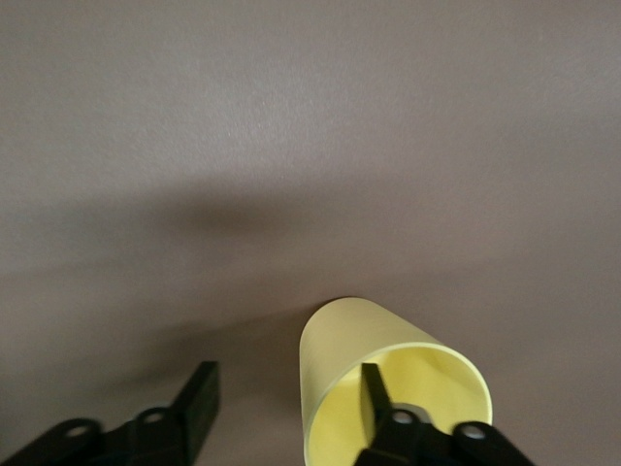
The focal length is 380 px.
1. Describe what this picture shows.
A yellow cup lies on its side on a plain greyish-brown surface, with one of two black gripper fingers reaching into its open end.
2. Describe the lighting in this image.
Dim and soft, with blurry shadows
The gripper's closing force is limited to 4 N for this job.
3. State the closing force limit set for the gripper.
4 N
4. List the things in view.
Yellow cup, black gripper fingers, greyish-brown surface
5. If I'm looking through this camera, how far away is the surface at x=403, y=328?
16.3 cm.
